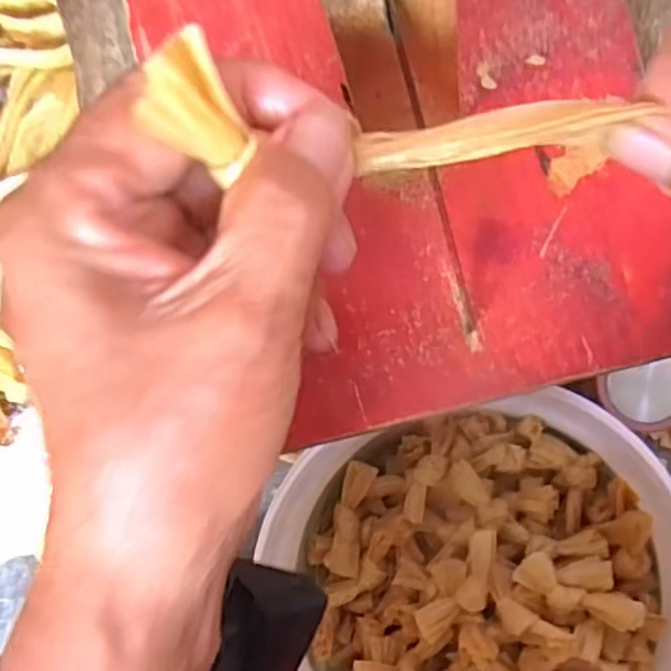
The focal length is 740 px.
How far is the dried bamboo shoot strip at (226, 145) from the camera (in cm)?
16.2
